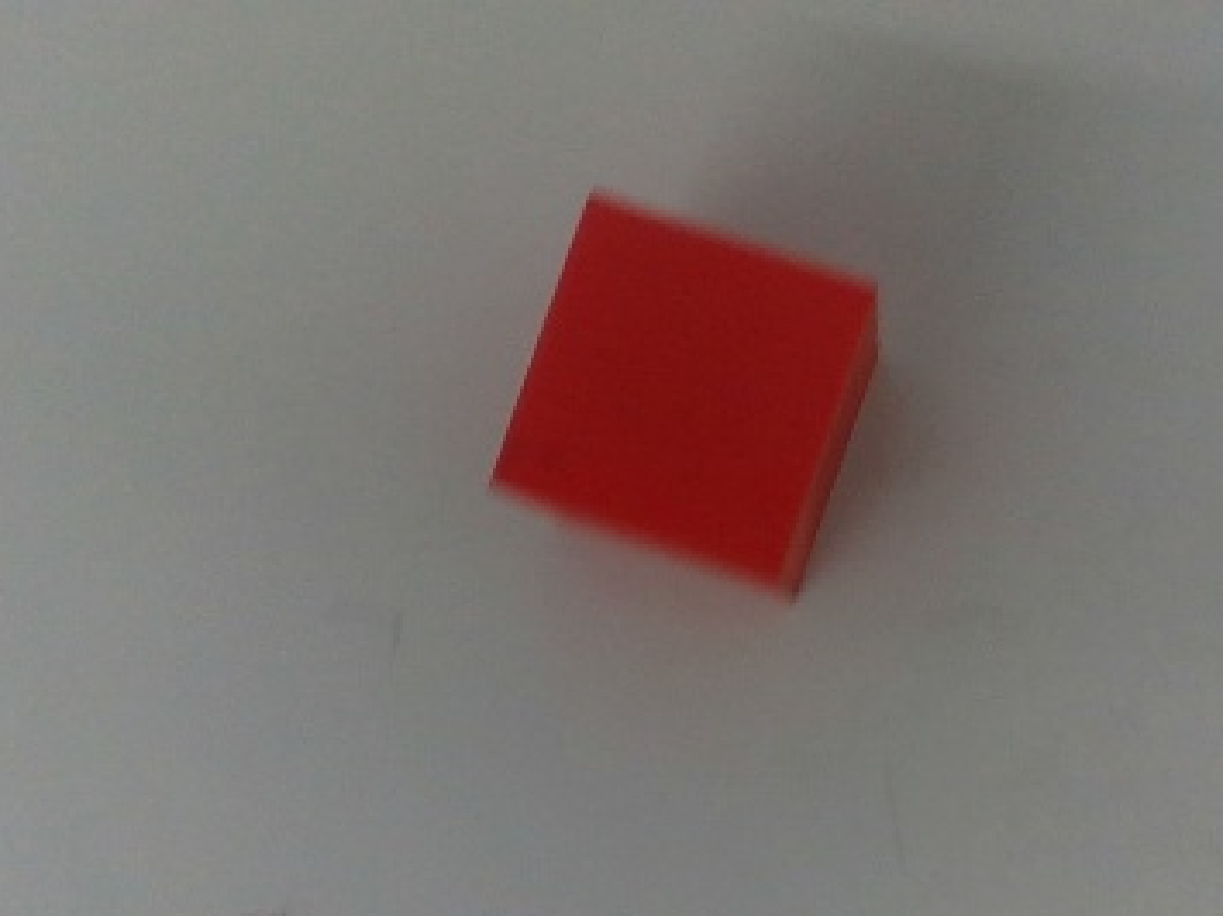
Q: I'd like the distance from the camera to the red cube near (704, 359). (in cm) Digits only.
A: 25.4
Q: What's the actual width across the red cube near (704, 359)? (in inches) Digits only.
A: 2.1
